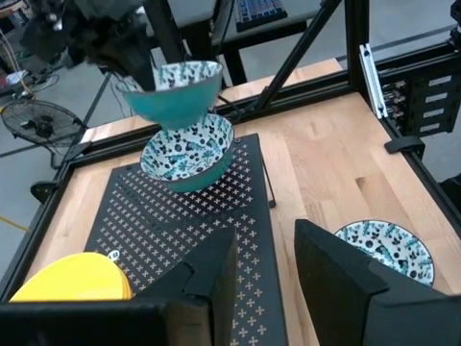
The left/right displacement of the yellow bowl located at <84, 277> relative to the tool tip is 0.14 meters to the left.
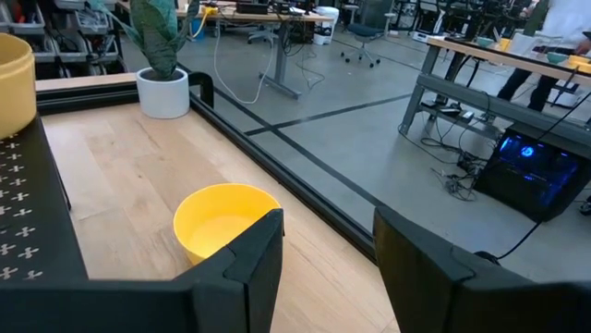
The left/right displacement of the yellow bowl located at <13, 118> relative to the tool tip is 0.22 meters to the left.
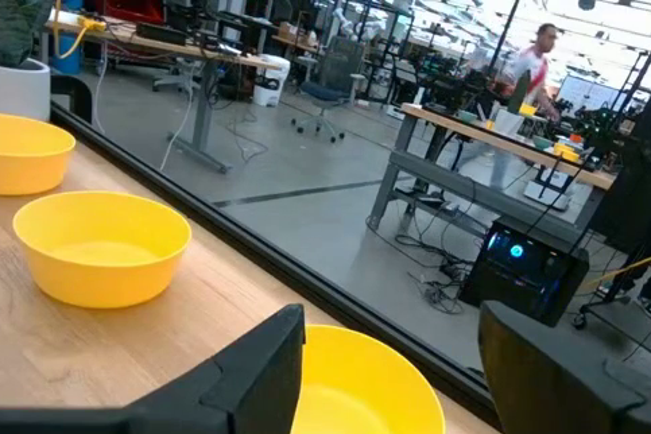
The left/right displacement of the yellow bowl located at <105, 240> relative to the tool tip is 0.22 meters to the left.
